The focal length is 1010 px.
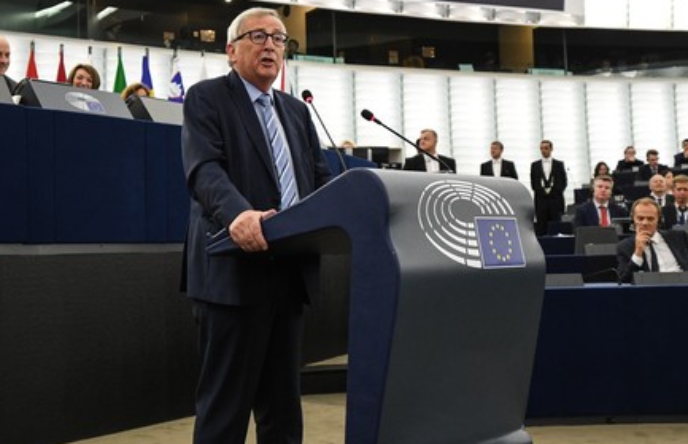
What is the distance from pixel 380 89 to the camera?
48.0 feet

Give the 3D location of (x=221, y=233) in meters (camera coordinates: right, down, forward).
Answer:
(-0.28, 0.02, 2.27)

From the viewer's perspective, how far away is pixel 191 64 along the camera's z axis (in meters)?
12.7

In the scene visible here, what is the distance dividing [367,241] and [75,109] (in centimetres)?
297

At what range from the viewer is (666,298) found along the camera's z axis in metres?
4.87

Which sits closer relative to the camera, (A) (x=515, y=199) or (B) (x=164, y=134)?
(A) (x=515, y=199)

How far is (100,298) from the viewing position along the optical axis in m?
4.38

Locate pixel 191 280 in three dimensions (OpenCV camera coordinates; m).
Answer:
(-0.38, 0.15, 2.49)

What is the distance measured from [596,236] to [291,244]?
495 cm

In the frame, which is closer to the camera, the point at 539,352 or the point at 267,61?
the point at 267,61

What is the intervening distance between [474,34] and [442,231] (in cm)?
1408

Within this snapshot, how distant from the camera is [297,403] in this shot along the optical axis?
104 inches

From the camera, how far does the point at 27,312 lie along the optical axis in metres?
4.00

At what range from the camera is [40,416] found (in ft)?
13.3

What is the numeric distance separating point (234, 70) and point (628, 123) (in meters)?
15.1

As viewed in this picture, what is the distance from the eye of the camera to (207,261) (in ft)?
8.02

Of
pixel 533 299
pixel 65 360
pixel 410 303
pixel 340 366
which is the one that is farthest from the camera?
pixel 340 366

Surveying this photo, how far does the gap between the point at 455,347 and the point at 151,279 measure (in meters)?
2.87

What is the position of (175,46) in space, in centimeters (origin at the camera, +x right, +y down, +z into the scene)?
(-216, -224, 1270)

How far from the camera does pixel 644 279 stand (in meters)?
4.90

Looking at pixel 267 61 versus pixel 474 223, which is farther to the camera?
pixel 267 61

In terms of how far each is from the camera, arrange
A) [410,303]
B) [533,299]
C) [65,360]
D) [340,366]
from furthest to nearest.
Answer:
[340,366]
[65,360]
[533,299]
[410,303]

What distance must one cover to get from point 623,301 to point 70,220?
2577 millimetres
